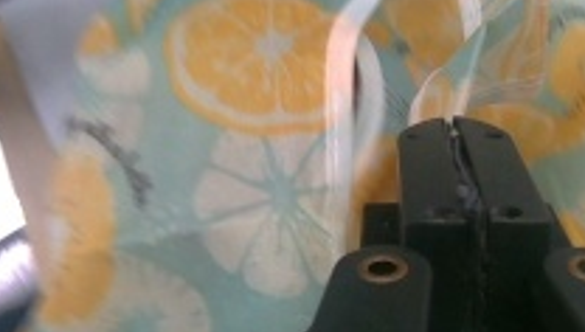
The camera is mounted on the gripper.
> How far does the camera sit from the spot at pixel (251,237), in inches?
6.5 in
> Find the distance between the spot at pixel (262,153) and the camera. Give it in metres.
0.168 m
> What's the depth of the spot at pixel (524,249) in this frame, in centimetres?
7.5 cm
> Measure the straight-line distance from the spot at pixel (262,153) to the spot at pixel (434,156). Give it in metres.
0.079 m
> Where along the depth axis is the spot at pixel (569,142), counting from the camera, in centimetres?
16.0 cm
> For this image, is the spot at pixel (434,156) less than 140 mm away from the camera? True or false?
true
